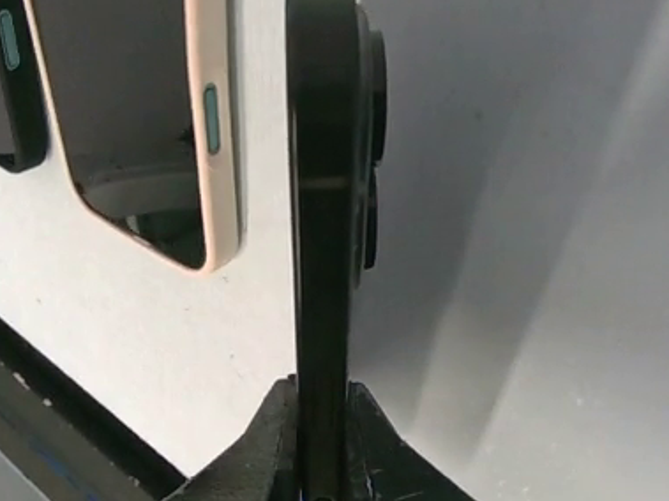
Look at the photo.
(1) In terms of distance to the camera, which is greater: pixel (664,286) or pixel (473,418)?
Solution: pixel (473,418)
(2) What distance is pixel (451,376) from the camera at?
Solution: around 178 millimeters
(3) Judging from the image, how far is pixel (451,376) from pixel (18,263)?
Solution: around 240 millimeters
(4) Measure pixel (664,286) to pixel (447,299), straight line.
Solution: around 51 millimeters
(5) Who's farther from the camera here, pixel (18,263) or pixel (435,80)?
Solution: pixel (18,263)
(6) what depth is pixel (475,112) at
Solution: around 142 millimeters
